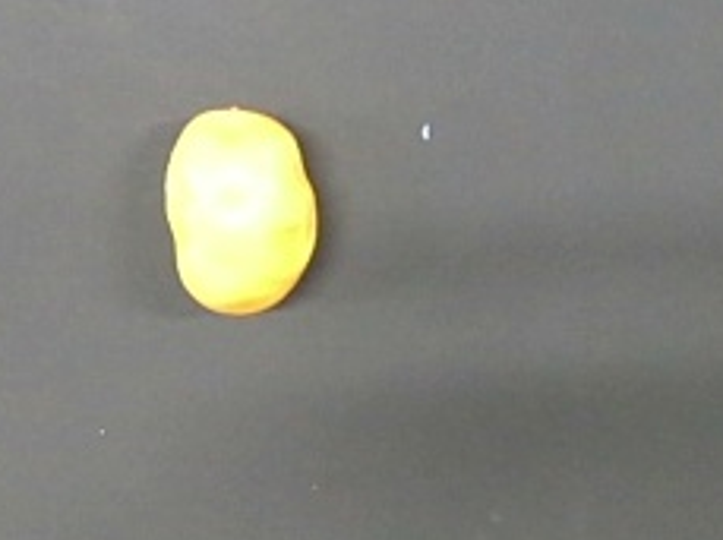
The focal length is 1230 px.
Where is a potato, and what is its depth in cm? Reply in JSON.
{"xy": [241, 213], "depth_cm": 54.4}
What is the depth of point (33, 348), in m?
0.613
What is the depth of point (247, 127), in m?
0.556
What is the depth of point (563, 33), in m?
0.571
